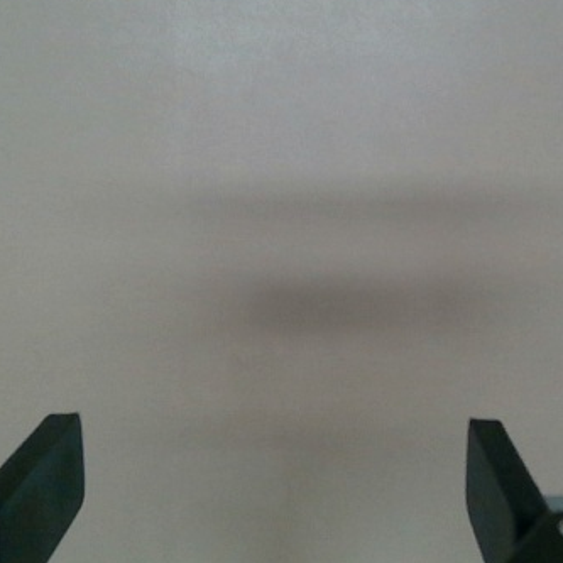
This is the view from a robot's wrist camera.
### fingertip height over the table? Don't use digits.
Three hundred eighty-six millimetres

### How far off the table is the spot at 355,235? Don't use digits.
Zero millimetres

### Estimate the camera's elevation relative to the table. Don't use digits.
Five hundred thirty-eight millimetres

